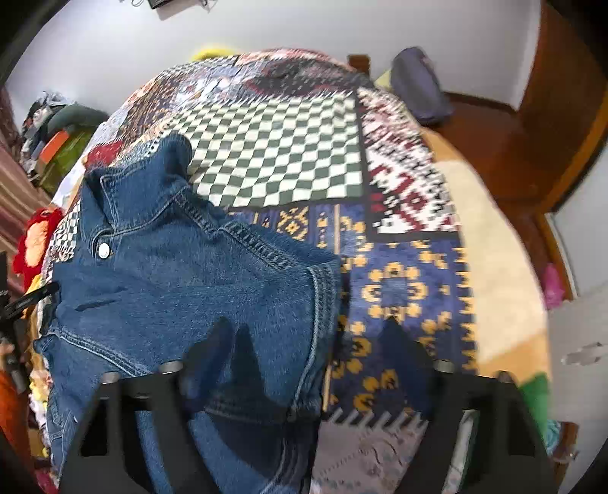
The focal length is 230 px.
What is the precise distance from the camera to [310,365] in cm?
11.8

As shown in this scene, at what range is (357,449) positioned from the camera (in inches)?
4.18

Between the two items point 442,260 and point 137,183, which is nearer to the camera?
point 442,260

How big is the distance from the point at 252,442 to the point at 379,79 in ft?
5.07

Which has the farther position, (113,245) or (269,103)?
(269,103)

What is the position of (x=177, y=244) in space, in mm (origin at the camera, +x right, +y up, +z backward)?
(-114, 10, -185)

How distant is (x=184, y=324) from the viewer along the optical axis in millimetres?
142

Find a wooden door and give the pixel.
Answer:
[562, 114]

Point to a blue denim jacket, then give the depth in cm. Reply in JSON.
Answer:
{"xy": [182, 289], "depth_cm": 16.2}

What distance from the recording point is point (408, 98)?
0.95 meters

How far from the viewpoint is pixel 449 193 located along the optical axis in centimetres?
16.7

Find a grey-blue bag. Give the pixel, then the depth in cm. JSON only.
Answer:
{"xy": [418, 87], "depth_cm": 89.2}

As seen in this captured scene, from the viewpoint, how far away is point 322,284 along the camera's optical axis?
0.408 ft

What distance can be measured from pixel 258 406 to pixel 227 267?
0.10 metres

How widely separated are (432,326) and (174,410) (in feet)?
0.47

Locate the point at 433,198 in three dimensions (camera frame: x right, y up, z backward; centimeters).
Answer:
(10.5, 4.7, -16.7)

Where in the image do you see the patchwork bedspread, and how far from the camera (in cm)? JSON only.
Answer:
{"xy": [274, 152], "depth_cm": 23.6}

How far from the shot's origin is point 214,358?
0.274ft

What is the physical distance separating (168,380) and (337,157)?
21.8 cm

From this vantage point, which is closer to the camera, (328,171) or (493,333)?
(493,333)

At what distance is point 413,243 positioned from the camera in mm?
157
